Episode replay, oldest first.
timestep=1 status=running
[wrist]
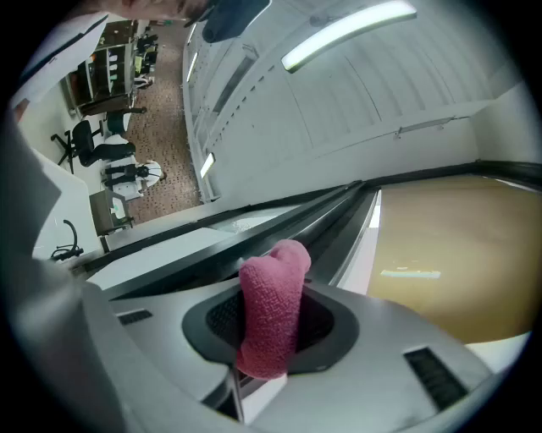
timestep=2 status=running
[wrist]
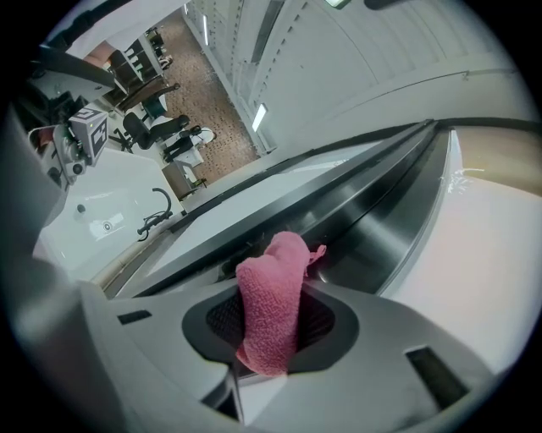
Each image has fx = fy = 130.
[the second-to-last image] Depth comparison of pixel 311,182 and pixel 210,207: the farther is pixel 210,207.
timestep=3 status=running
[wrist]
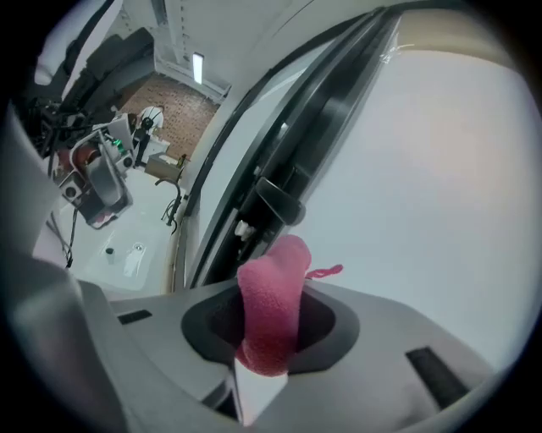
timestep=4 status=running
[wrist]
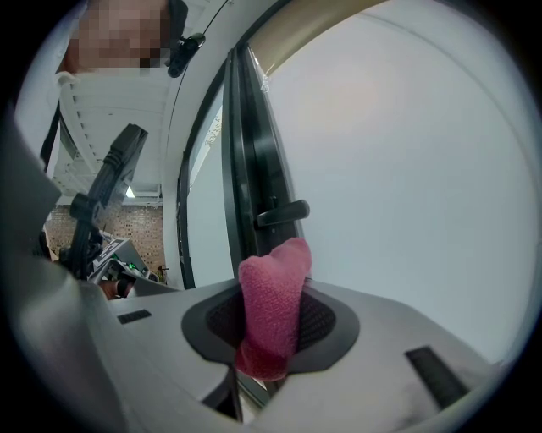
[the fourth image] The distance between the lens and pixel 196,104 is 1.1 meters.
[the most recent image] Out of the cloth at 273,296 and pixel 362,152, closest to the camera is the cloth at 273,296.
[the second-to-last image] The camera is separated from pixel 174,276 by 0.9 meters.
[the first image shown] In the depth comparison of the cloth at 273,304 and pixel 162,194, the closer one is the cloth at 273,304.
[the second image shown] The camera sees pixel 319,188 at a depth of 0.2 meters.
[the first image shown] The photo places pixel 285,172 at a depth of 1.5 meters.
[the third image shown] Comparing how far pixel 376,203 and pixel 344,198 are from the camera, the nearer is pixel 376,203.
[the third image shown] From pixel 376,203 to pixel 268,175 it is 0.2 meters.
